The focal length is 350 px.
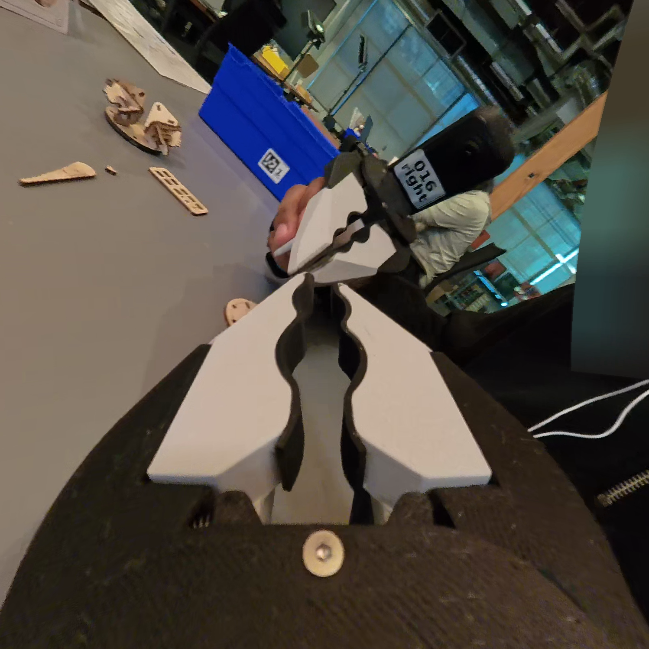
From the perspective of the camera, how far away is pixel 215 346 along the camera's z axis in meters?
0.096

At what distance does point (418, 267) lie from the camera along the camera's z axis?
1.978 meters

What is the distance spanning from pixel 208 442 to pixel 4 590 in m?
0.083

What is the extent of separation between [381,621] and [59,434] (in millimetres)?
133

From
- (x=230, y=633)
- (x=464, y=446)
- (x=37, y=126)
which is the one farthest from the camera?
(x=37, y=126)

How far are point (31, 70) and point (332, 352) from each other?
0.326 m

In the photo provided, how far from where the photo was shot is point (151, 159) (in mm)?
317

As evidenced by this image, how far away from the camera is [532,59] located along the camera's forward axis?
4.004 m

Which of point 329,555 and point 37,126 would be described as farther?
point 37,126

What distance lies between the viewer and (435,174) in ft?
0.841

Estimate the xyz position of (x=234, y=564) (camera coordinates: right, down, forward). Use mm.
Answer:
(-13, 34, 50)

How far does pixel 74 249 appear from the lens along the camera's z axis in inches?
7.36

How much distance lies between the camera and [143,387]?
16.5 cm

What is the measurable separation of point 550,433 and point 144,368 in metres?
0.257

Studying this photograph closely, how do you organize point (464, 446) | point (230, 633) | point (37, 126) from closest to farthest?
point (230, 633), point (464, 446), point (37, 126)

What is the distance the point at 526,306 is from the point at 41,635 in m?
0.403

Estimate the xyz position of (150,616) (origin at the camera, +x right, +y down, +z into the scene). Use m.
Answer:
(-0.022, 0.037, 0.045)

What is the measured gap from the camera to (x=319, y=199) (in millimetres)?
196

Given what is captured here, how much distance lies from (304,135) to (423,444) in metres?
0.500

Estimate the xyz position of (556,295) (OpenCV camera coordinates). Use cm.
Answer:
(22.5, -2.9, 33.5)

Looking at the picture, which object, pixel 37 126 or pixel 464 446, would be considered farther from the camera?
pixel 37 126

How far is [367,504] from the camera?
0.756 ft
